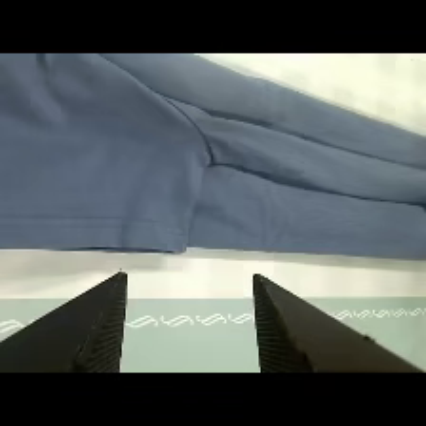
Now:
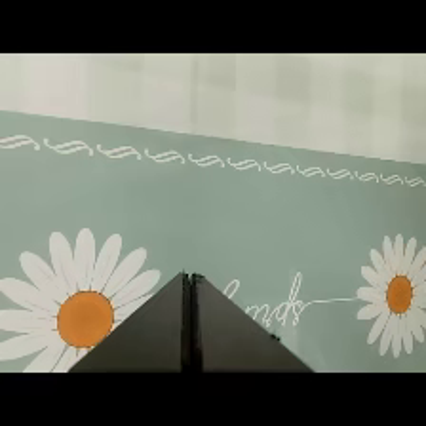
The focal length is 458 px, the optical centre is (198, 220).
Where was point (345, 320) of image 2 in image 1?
out of view
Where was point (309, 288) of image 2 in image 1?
out of view
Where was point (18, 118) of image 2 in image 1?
out of view
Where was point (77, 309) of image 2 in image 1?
out of view
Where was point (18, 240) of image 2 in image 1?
out of view
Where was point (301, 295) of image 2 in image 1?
out of view
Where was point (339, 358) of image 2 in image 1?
out of view
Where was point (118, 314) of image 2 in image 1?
out of view
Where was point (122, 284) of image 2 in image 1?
out of view
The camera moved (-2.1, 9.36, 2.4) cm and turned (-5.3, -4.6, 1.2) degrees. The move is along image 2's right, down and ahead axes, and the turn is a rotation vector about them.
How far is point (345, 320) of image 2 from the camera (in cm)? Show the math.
Same point in image 1: out of view, so can't triangulate
Depth ≈ 41.6 cm
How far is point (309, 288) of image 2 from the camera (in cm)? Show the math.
Same point in image 1: out of view, so can't triangulate
Depth ≈ 39.6 cm
